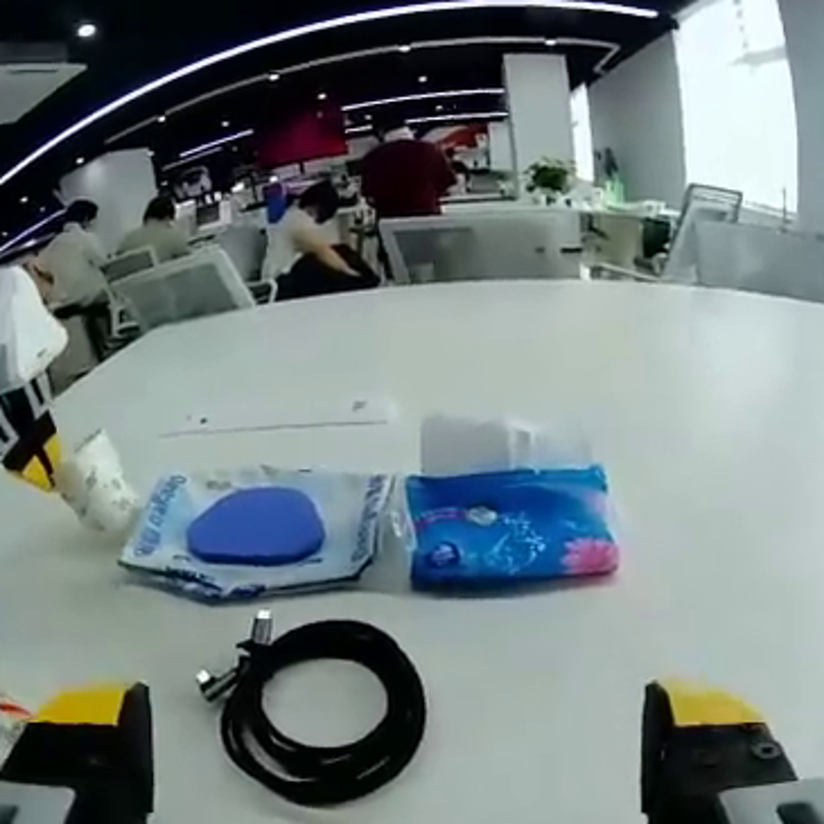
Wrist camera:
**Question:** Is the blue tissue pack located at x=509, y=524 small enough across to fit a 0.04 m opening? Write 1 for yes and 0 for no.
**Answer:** 0

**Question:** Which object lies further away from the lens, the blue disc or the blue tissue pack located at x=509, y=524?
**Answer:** The blue disc.

